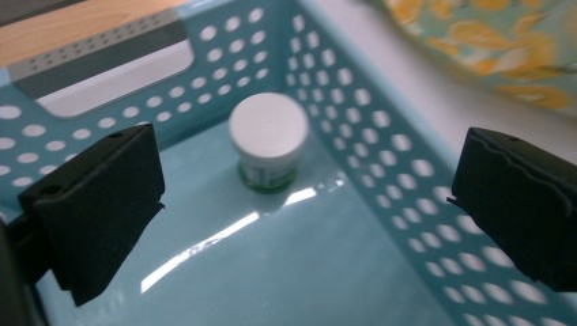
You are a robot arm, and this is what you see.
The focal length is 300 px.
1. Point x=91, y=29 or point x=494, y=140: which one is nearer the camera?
Point x=494, y=140.
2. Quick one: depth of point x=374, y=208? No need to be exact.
Around 185 millimeters.
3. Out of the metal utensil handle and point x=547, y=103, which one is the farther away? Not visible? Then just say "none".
none
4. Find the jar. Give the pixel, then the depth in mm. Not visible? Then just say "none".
x=268, y=136, 150 millimeters
